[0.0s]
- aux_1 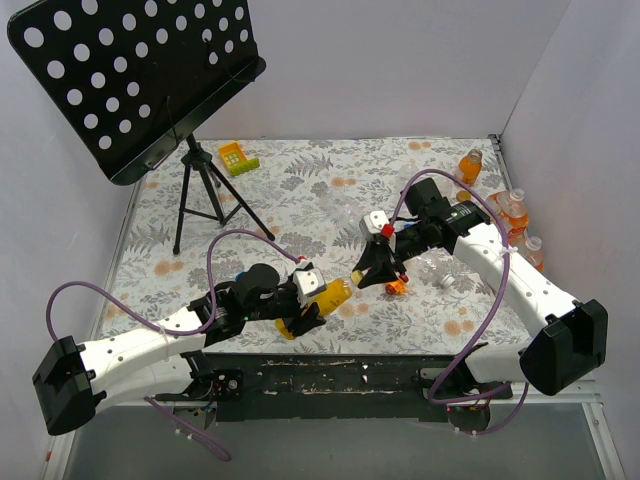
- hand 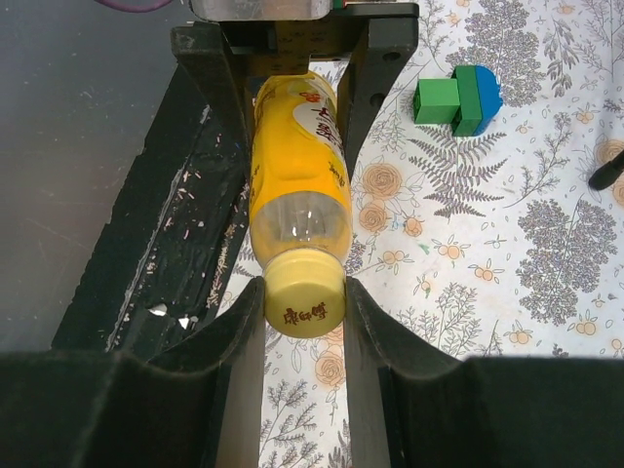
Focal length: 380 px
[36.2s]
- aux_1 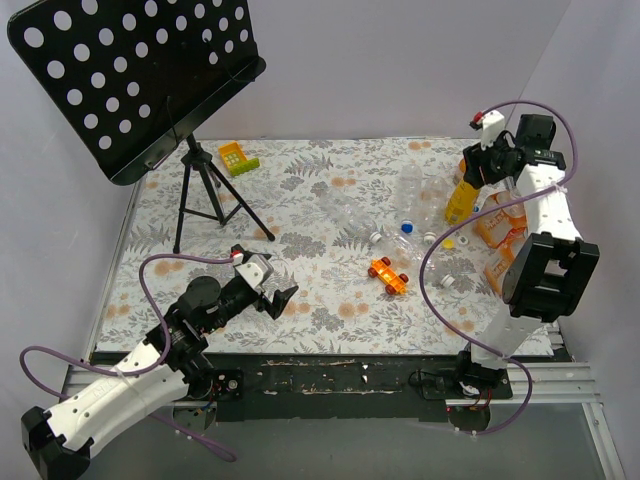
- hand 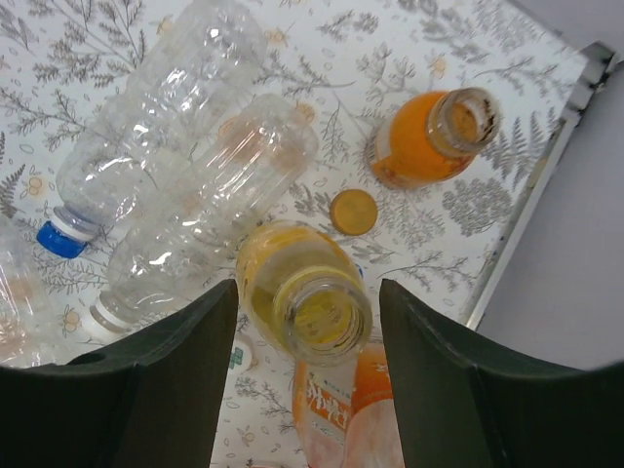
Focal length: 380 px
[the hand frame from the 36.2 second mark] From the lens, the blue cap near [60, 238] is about 26.2 centimeters away.
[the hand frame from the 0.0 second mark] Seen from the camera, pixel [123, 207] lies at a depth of 39.2 centimeters.
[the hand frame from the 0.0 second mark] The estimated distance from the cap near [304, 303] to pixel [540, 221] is 32.6 centimeters.
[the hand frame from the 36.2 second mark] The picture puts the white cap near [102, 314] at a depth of 26.1 centimeters.
